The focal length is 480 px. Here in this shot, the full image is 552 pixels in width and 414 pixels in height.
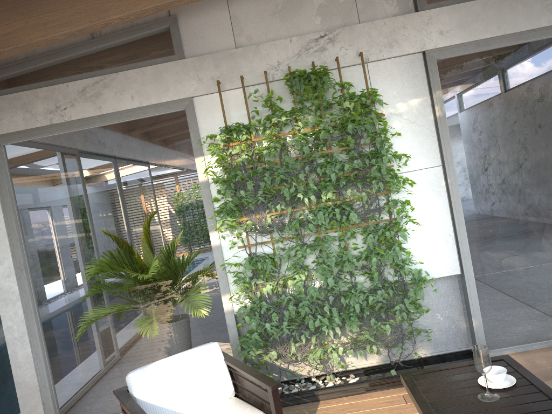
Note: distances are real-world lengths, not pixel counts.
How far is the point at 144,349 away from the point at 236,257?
117 centimetres

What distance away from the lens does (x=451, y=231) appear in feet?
13.4

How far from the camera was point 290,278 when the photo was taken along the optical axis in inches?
154

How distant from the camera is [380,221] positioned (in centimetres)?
394

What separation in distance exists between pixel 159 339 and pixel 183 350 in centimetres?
23

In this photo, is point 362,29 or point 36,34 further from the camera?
point 362,29

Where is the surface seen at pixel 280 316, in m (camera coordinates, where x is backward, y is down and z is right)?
(-4.00, 0.91, 0.03)

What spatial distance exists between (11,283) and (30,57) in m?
1.98

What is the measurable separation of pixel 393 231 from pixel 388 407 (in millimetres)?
1347

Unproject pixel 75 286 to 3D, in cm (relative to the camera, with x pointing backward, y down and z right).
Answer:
(-422, 70, -177)

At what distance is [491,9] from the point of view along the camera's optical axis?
3.95 meters

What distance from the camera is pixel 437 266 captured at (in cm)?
409

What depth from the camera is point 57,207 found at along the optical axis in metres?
4.20

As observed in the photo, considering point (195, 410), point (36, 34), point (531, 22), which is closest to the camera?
point (195, 410)

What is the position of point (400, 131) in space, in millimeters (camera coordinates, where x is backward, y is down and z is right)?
(-4049, -642, 1057)

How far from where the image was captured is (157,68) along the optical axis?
4.07 m

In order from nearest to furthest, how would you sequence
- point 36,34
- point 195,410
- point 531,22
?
point 195,410 < point 36,34 < point 531,22

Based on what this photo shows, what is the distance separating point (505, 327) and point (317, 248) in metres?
1.78

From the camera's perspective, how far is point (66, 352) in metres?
4.25

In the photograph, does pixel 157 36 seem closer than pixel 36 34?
No

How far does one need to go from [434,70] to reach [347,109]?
2.80ft

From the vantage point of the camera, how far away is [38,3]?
3.58 metres

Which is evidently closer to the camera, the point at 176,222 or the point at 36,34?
the point at 36,34
